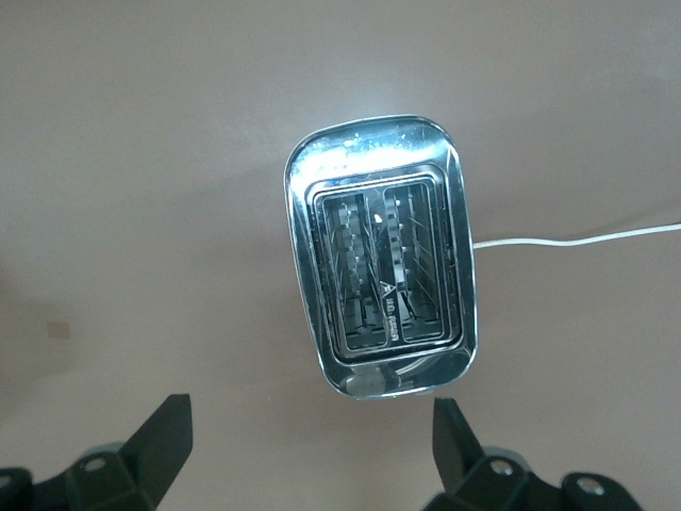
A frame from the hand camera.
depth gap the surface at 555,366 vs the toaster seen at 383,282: 18.9 cm
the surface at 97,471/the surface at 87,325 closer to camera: The surface at 97,471
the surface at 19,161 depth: 51.6 cm
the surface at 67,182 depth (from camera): 52.1 cm
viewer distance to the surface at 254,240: 53.8 cm
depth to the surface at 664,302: 55.9 cm
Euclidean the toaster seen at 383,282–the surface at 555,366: 34.8 cm
